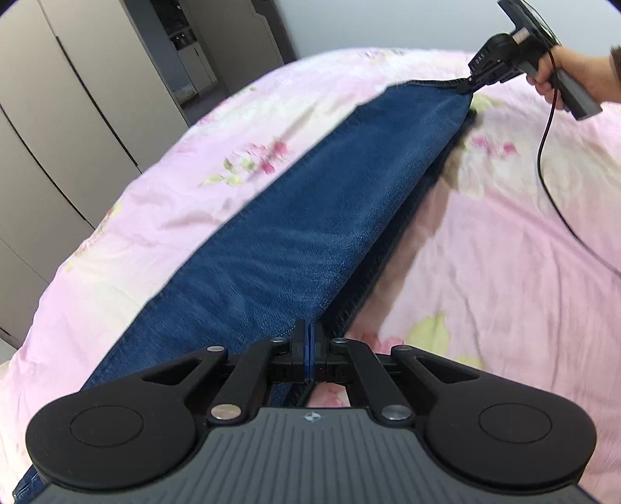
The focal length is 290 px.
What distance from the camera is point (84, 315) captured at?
1.071 ft

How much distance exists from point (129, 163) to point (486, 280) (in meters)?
1.684

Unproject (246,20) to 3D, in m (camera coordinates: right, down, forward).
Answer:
(-0.507, -1.845, 1.610)

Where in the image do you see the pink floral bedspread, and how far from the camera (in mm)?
(503, 271), 176 mm

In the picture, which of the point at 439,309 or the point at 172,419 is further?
the point at 439,309

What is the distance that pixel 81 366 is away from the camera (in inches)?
10.39

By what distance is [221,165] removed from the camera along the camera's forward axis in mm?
445

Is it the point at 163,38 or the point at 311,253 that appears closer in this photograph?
the point at 311,253

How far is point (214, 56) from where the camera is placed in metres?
1.990

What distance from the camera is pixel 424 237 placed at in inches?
8.68

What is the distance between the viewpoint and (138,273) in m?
0.337

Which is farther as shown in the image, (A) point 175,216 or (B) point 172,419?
(A) point 175,216

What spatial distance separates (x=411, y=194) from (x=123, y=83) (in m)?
1.662

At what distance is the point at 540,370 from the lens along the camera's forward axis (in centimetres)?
12.7

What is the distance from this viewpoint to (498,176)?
0.235 m

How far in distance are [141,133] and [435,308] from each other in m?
1.692

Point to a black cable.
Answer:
[543,183]

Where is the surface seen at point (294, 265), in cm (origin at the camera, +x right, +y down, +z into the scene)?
(-1.5, 0.4, 24.2)

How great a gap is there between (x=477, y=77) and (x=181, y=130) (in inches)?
64.81
